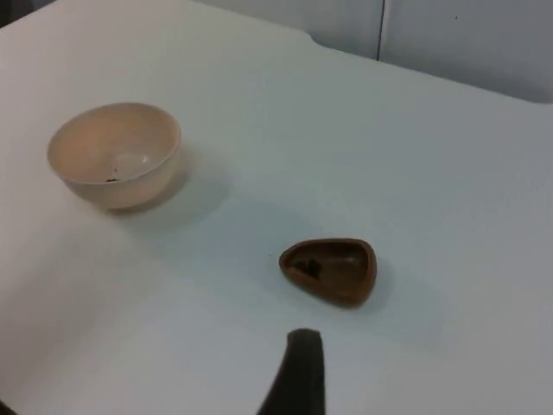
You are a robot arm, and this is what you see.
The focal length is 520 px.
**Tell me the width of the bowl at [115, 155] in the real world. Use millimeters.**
The real-world width of the bowl at [115, 155] is close to 140 millimeters.

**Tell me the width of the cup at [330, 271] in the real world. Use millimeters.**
The real-world width of the cup at [330, 271] is close to 89 millimeters.

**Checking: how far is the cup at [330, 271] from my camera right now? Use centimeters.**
The cup at [330, 271] sits 52.3 centimeters from the camera.

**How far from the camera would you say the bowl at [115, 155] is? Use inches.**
Measured from the camera, the bowl at [115, 155] is 25.8 inches away.

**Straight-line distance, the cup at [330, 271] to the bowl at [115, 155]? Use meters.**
Going straight from the cup at [330, 271] to the bowl at [115, 155] covers 0.314 meters.

